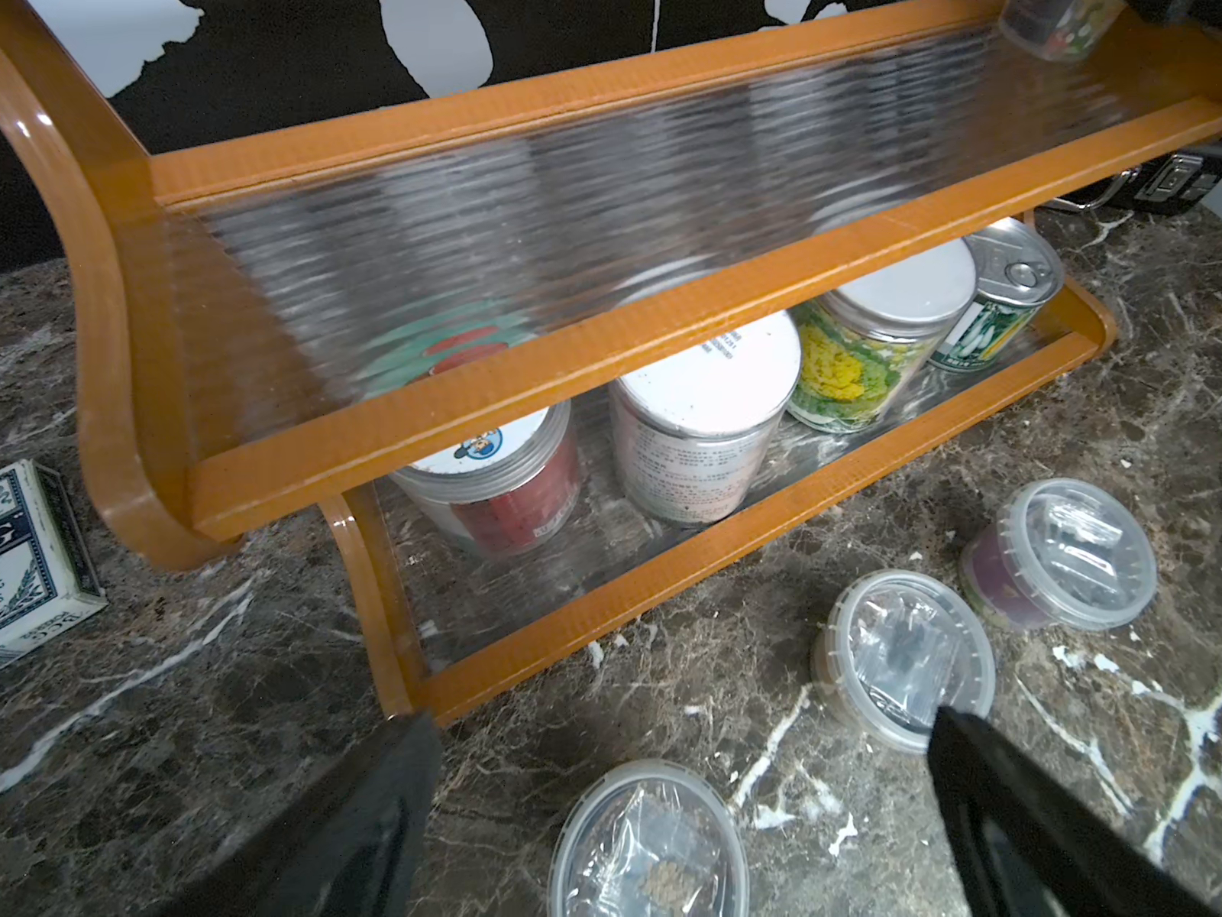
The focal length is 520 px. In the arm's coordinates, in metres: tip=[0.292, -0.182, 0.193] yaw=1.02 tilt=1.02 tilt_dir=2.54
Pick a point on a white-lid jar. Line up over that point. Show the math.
White-lid jar: pixel (496, 488)
Spot straight below the gripper: (657, 757)
Gap right in the picture: about -0.068 m
Gap up in the picture: about 0.086 m
Picture right, in the arm's axes = (cos(yaw), sin(yaw)) = (cos(1.02), sin(1.02)) = (0.523, 0.852)
Picture up, in the arm's axes = (-sin(yaw), cos(yaw)) = (-0.852, 0.523)
Move = gap right * picture right + gap up * picture up = -0.068 * (0.523, 0.852) + 0.086 * (-0.852, 0.523) = (-0.109, -0.013) m
Goal = tip + move = (0.292, -0.182) + (-0.109, -0.013) = (0.183, -0.195) m
Length of the move = sqrt((-0.109)^2 + (-0.013)^2) = 0.110 m
Already lined up (within 0.02 m)? 0.110 >= 0.02, so no
